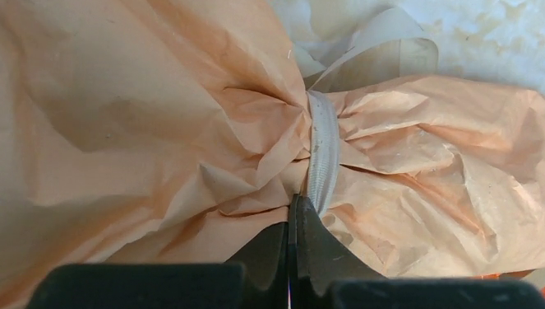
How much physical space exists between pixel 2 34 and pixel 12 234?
8.0 cm

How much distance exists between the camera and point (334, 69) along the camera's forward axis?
203 millimetres

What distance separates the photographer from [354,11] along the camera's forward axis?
202mm

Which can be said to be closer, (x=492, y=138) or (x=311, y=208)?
(x=311, y=208)

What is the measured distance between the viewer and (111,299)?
0.108 feet

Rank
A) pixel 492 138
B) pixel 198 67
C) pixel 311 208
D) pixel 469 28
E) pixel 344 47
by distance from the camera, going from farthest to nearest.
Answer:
pixel 469 28 → pixel 344 47 → pixel 492 138 → pixel 198 67 → pixel 311 208

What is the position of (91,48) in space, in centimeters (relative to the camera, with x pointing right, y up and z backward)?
(-7.1, 4.2, -14.5)

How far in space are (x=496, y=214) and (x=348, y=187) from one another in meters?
0.080

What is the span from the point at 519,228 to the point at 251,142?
0.146m

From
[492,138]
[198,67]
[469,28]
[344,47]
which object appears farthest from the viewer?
[469,28]

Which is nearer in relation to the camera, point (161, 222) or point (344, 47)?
point (161, 222)

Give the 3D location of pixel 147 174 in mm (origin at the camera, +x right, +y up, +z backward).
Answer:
(-51, -8, -150)

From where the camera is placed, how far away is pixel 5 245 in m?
0.150

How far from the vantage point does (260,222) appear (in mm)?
138

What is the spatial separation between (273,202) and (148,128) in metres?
0.061

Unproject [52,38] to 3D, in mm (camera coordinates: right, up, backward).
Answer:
(-87, 46, -146)

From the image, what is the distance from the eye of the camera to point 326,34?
199 millimetres

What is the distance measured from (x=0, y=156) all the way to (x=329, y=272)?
0.144m

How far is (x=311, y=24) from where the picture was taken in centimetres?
19.5

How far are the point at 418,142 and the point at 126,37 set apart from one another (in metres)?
0.134

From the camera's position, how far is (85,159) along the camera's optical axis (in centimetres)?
15.2

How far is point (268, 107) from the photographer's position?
0.495ft
